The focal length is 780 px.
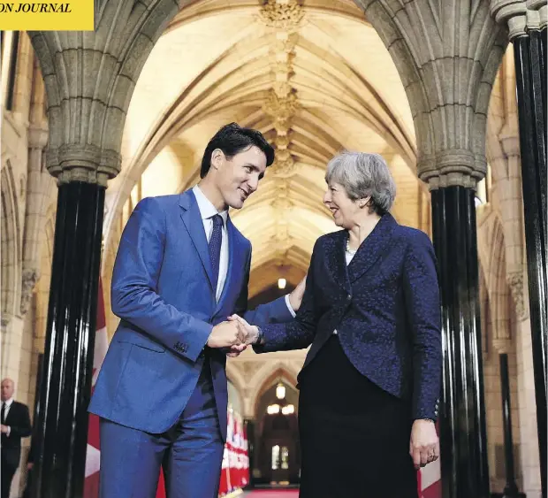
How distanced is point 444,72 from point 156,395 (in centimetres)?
604

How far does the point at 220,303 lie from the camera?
2338 millimetres

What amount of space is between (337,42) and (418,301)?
484 inches

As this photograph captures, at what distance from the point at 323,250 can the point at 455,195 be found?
534 centimetres

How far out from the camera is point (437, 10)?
7520mm

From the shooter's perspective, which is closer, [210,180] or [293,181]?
[210,180]

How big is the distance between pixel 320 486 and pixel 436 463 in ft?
15.6

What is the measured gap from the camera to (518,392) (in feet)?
47.0

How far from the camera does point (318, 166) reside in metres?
19.0

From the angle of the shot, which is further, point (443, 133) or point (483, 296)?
point (483, 296)

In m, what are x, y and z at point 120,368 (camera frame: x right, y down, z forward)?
(-0.43, 0.33, 2.18)

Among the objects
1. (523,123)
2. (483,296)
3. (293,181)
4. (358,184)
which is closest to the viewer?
(358,184)

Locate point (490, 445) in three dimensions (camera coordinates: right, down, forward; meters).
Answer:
(4.26, 3.86, 15.30)

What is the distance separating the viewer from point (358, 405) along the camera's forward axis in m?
2.05

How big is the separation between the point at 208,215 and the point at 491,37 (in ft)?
18.8

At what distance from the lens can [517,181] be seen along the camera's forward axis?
485 inches

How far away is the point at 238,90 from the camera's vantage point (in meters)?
15.3

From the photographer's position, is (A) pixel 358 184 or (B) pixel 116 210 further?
(B) pixel 116 210

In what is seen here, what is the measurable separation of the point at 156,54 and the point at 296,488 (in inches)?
623

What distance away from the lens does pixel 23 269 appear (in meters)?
11.9

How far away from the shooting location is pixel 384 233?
2.19m

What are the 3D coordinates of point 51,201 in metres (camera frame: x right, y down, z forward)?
(-3.73, -0.80, 13.05)

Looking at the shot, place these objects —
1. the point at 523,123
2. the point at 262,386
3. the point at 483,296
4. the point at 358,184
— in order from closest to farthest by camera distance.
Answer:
the point at 358,184, the point at 523,123, the point at 483,296, the point at 262,386
